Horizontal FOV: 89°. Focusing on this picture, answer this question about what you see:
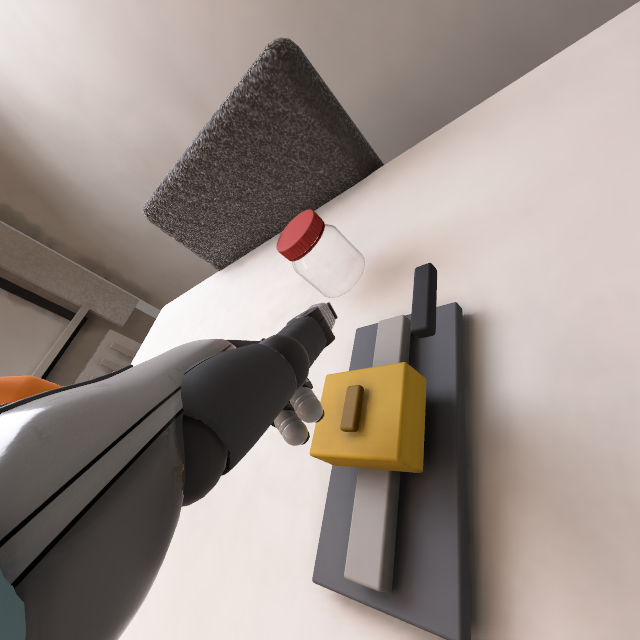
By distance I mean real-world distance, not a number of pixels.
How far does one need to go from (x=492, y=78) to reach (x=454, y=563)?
3.880 ft

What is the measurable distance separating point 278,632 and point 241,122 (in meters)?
0.587

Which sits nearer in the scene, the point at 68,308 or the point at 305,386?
the point at 305,386

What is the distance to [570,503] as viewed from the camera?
0.532 feet

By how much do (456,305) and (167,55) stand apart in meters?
1.300

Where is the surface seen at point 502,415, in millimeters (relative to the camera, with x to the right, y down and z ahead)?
(115, 60, 204)

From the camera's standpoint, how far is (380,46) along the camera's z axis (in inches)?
35.89

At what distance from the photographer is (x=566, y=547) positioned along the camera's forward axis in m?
0.155

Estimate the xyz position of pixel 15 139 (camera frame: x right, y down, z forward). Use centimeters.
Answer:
(-136.9, -81.2, 145.8)

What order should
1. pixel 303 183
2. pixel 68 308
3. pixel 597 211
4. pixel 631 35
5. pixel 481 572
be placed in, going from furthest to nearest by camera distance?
pixel 68 308 > pixel 303 183 > pixel 631 35 > pixel 597 211 > pixel 481 572

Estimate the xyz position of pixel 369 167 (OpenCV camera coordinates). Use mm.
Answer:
(79, -242, 515)

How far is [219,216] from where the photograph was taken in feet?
2.171

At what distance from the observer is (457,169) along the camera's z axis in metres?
0.368

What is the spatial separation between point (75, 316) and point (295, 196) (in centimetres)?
207.4

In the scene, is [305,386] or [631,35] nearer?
[305,386]

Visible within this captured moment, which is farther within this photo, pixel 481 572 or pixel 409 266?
pixel 409 266

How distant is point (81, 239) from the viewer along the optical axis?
6.572 feet

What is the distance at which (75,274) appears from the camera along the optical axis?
6.814 ft

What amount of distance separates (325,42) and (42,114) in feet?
3.977

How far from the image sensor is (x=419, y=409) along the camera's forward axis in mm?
202

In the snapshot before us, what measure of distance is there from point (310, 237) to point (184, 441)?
0.293 meters

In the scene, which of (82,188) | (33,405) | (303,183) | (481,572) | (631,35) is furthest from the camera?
(82,188)

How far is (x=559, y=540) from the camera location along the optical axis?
0.519 ft
